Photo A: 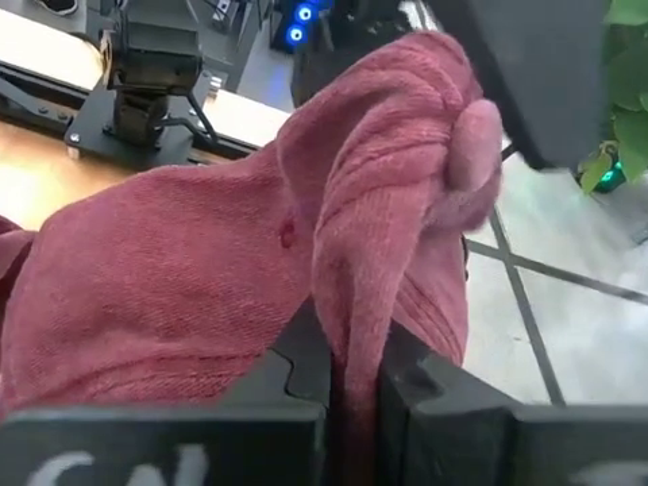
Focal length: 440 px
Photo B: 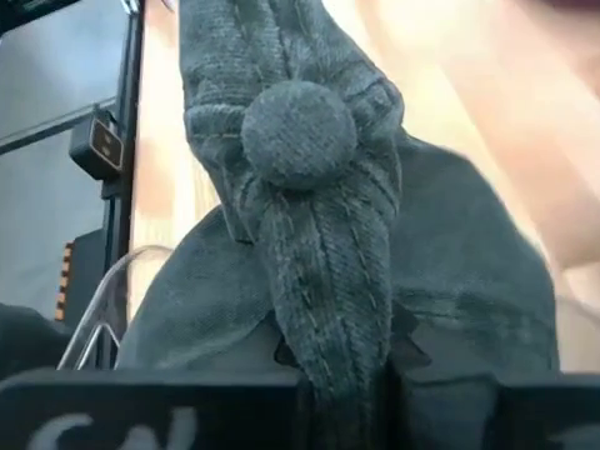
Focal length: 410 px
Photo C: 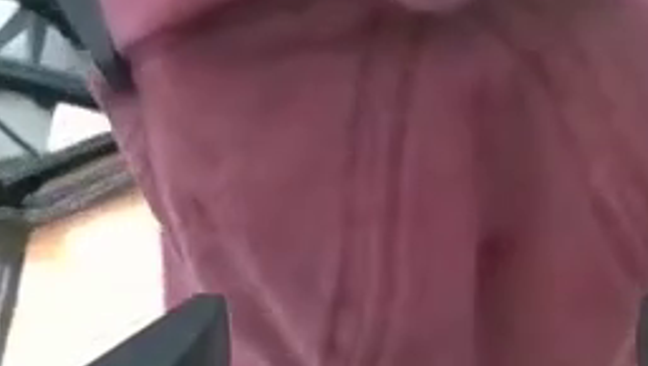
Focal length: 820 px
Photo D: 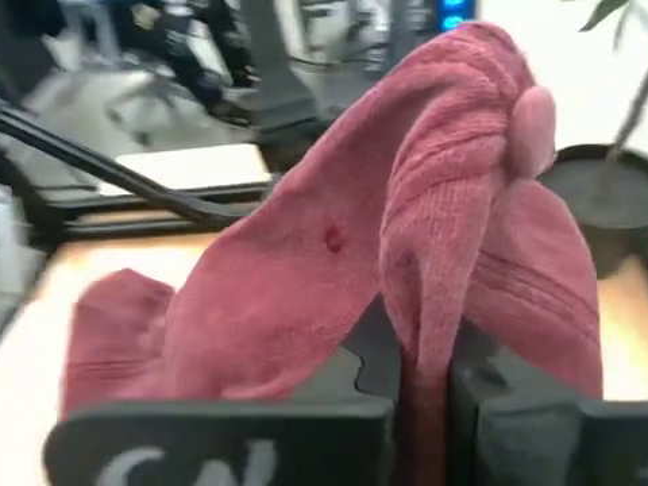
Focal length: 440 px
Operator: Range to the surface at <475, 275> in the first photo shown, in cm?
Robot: Approximately 213.3 cm.
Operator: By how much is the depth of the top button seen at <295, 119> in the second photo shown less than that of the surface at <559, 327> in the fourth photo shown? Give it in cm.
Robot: 4.6 cm.
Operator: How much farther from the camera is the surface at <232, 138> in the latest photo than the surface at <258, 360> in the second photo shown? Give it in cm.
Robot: 209.4 cm.
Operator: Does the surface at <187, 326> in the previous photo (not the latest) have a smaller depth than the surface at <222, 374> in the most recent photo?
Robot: Yes.
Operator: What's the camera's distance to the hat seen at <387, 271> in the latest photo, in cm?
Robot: Approximately 8.9 cm.
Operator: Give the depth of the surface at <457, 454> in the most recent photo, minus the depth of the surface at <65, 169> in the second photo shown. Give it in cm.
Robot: -190.2 cm.
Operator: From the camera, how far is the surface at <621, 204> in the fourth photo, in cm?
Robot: Approximately 39.7 cm.
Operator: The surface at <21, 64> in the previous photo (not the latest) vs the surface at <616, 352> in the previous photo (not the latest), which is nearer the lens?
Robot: The surface at <616, 352> in the previous photo (not the latest).
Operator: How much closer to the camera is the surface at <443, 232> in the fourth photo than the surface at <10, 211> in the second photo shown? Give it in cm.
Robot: 184.9 cm.
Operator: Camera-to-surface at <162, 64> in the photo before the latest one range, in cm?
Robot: Approximately 14.9 cm.
